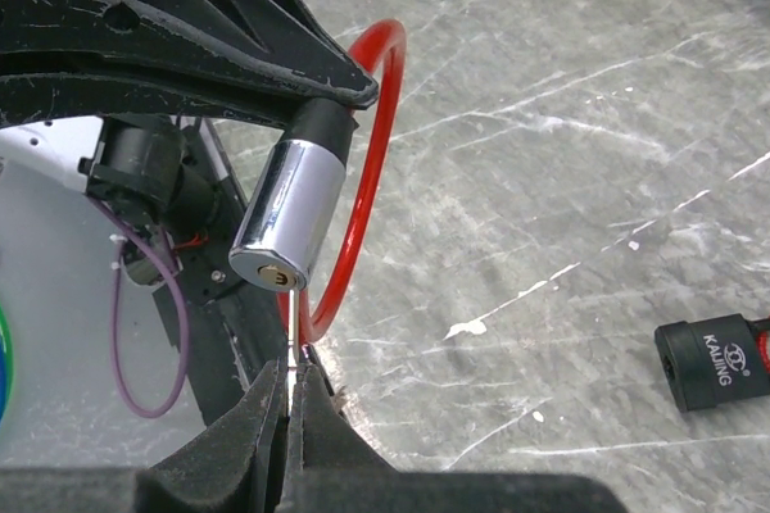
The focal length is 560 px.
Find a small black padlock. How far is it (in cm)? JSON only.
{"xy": [714, 367], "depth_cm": 34.3}
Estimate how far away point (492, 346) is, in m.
0.427
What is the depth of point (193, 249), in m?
0.561
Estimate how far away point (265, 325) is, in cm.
51.4
